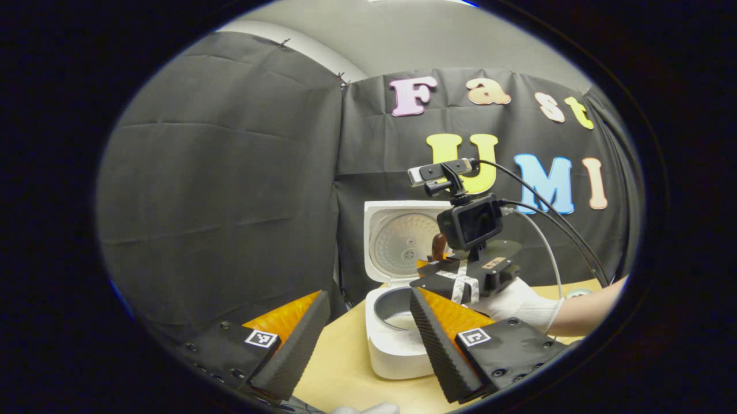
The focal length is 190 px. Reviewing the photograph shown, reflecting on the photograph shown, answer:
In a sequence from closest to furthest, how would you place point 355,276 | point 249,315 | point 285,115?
point 249,315, point 285,115, point 355,276

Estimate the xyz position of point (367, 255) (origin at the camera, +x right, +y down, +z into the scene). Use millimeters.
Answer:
(-3, 140, 472)

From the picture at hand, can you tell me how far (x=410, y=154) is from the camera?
2.917 feet

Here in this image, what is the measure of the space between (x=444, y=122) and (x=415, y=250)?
0.775 m

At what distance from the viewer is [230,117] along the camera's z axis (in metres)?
0.460

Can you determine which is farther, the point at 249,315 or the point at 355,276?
the point at 355,276

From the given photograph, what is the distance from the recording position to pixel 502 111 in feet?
2.099

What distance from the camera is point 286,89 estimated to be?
0.659 meters

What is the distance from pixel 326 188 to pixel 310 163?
181mm

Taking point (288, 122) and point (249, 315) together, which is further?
point (288, 122)

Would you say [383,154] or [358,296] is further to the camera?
[358,296]

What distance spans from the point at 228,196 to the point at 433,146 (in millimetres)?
929

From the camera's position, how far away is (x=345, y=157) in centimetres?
102.9

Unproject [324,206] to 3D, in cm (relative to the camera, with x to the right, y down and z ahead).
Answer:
(-23.5, -1.1, 95.3)

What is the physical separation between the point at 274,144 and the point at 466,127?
0.921 meters

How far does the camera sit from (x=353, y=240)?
1039 mm

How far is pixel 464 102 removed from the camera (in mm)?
751

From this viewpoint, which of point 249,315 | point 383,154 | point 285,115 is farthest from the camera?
point 383,154

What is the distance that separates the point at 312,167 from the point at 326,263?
0.589 meters

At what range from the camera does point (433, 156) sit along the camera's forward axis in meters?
0.840

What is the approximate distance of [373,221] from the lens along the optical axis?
443 millimetres

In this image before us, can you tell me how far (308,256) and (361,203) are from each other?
42.3 cm

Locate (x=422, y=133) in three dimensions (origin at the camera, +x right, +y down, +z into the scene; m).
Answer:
(0.285, -0.447, 0.862)
